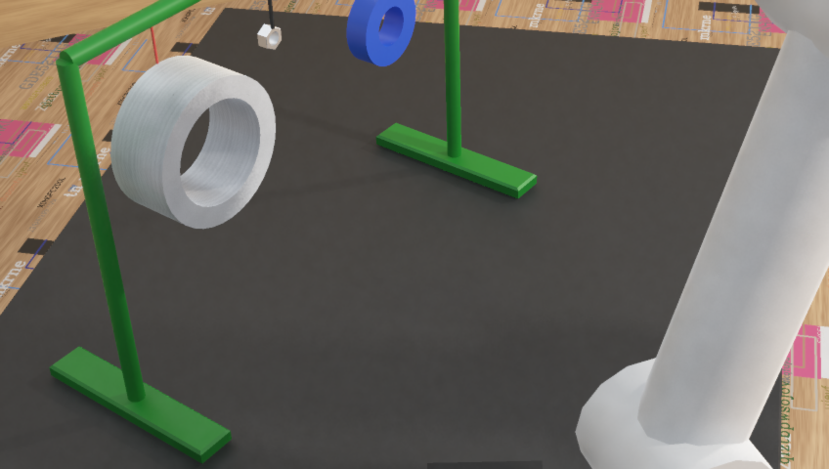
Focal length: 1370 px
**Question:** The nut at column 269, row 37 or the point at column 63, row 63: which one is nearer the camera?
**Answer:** the point at column 63, row 63

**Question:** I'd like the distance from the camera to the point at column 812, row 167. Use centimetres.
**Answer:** 66.3 cm

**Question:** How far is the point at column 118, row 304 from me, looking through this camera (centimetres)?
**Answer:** 94.4 cm

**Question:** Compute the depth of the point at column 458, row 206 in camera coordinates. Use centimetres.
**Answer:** 120.4 cm

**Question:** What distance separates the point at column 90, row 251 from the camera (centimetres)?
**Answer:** 116.9 cm

